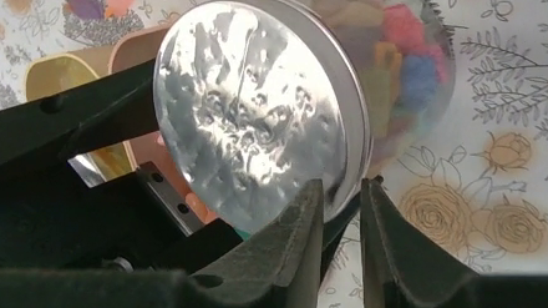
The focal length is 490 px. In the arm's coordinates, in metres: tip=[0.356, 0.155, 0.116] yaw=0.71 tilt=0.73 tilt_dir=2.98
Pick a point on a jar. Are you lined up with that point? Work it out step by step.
Jar: at (288, 85)
Going straight down, the gripper lands at: (394, 149)
Gap right in the image ≈ -0.020 m
Gap up in the image ≈ 0.030 m
Image right, in the arm's axes = (cos(yaw), sin(yaw)) = (cos(0.71), sin(0.71)) = (0.758, 0.652)
Image up, in the arm's axes = (-sin(yaw), cos(yaw)) = (-0.652, 0.758)
Move = gap right × image right + gap up × image up = -0.020 × (0.758, 0.652) + 0.030 × (-0.652, 0.758) = (-0.035, 0.010) m
Target = tip + move = (0.356, 0.155) + (-0.035, 0.010) = (0.321, 0.165) m
Length of the move = √((-0.035)² + 0.010²) = 0.036 m
Lined up (within 0.02 m)? 0.036 ≥ 0.02, so no
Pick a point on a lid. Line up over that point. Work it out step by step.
Lid: at (260, 106)
Going straight down, the gripper lands at: (394, 149)
Gap right in the image ≈ -0.031 m
Gap up in the image ≈ 0.022 m
Image right, in the arm's axes = (cos(yaw), sin(yaw)) = (cos(0.71), sin(0.71)) = (0.758, 0.652)
Image up, in the arm's axes = (-sin(yaw), cos(yaw)) = (-0.652, 0.758)
Move = gap right × image right + gap up × image up = -0.031 × (0.758, 0.652) + 0.022 × (-0.652, 0.758) = (-0.038, -0.004) m
Target = tip + move = (0.356, 0.155) + (-0.038, -0.004) = (0.318, 0.151) m
Length of the move = √((-0.038)² + (-0.004)²) = 0.038 m
Lined up before moving (within 0.02 m)? 0.038 ≥ 0.02, so no
